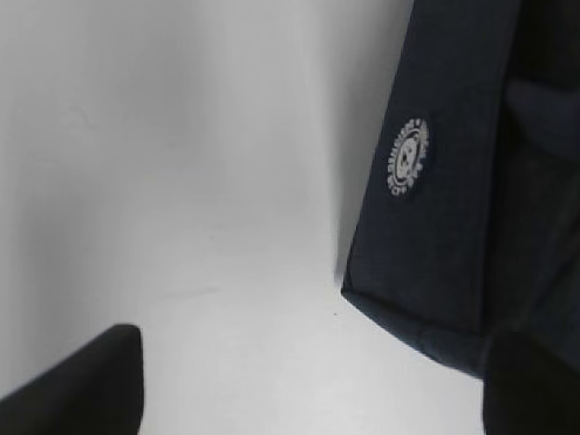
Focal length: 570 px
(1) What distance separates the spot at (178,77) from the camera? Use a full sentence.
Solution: The camera is separated from the spot at (178,77) by 12.9in.
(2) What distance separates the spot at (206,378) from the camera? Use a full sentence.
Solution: Seen from the camera, the spot at (206,378) lies at a depth of 12.9in.
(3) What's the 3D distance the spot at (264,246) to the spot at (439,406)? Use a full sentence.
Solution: From the spot at (264,246) to the spot at (439,406) it is 5.4in.
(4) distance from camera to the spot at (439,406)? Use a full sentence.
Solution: The depth of the spot at (439,406) is 13.0in.
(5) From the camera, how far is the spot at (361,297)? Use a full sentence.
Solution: The spot at (361,297) is at a depth of 11.3in.
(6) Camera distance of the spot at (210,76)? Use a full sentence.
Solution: The spot at (210,76) has a depth from the camera of 12.9in.
